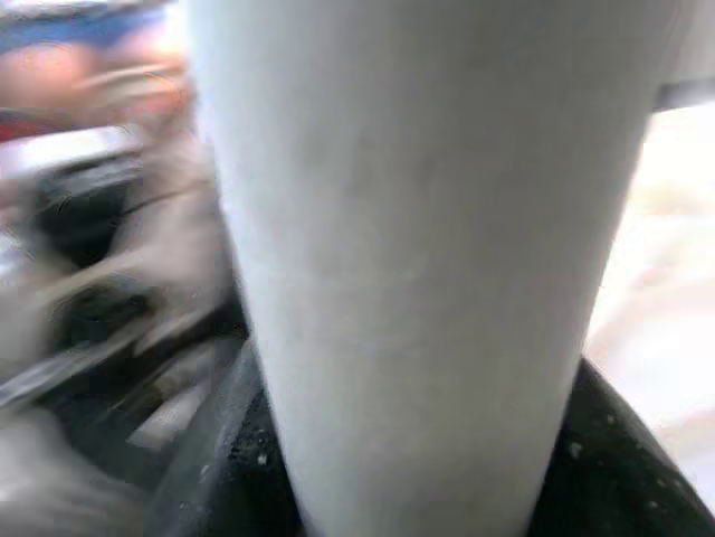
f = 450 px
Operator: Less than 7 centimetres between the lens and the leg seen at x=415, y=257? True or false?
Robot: True.
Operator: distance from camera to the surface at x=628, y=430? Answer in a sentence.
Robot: The surface at x=628, y=430 sits 6.2 centimetres from the camera.
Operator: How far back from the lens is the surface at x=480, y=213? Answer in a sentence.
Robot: The picture puts the surface at x=480, y=213 at a depth of 4.5 centimetres.
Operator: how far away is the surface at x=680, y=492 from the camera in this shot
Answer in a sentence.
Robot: The surface at x=680, y=492 sits 5.8 centimetres from the camera.
